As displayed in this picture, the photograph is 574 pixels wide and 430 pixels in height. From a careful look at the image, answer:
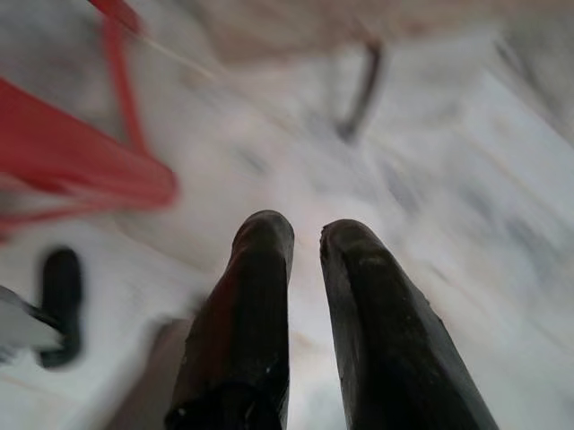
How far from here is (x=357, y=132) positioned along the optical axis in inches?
25.94

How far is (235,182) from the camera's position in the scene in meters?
0.643

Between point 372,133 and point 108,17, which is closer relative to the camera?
point 108,17

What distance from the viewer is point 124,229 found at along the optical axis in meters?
0.623

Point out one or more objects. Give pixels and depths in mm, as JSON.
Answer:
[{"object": "pale marble floor", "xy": [503, 180], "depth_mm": 687}]

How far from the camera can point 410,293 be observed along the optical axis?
6.3cm

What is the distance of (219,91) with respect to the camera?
64.3 cm

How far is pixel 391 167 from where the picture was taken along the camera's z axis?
664 millimetres

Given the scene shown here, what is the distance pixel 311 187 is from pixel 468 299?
1.201 feet

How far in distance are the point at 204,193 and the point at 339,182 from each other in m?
0.243

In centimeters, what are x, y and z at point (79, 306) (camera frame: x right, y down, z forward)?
(-34.9, 16.2, 61.3)

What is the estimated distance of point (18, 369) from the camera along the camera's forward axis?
0.606m

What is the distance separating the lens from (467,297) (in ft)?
2.233

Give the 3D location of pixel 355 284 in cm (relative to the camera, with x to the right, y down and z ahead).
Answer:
(1.3, 1.4, 6.7)

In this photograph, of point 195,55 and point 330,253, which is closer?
point 330,253

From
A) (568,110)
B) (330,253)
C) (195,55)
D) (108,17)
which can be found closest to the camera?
(330,253)

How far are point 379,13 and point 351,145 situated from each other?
0.340 metres

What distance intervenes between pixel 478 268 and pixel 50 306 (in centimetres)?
75.7
